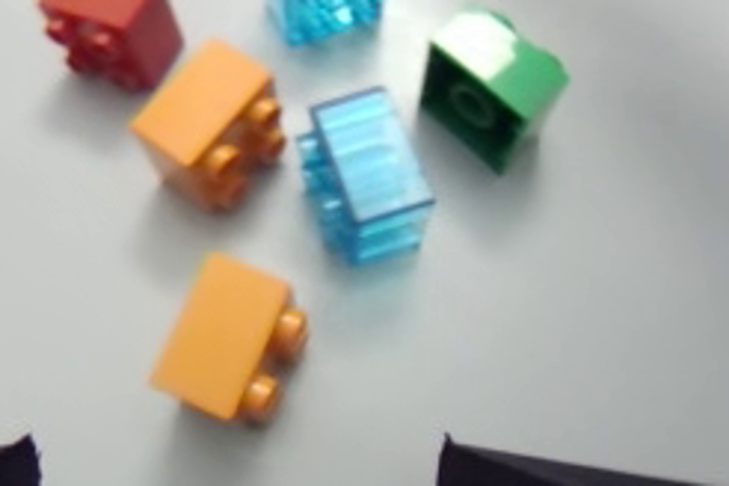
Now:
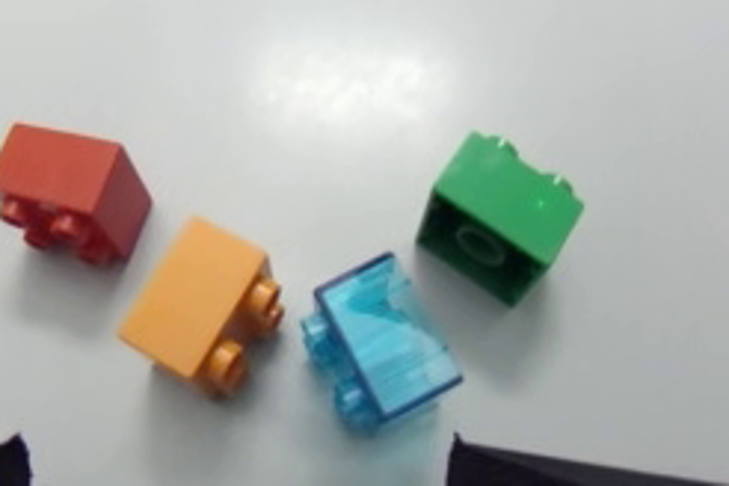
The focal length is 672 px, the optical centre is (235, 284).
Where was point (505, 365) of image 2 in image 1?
[487, 223]
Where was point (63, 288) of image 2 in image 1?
[91, 102]
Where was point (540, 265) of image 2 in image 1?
[523, 121]
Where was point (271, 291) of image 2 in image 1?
[272, 109]
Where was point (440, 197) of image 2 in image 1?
[438, 52]
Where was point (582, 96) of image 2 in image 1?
[594, 5]
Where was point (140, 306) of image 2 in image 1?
[152, 107]
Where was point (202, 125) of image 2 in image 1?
out of view
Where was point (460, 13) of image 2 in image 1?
out of view
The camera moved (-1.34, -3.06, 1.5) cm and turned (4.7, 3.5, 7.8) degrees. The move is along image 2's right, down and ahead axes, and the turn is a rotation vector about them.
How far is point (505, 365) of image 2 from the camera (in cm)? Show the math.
Same point in image 1: (487, 223)
Lens distortion: too large to triangulate
Depth by eye ≈ 15.7 cm
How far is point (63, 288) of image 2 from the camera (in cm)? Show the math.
Same point in image 1: (91, 102)
Lens distortion: too large to triangulate
Depth by eye ≈ 17.8 cm
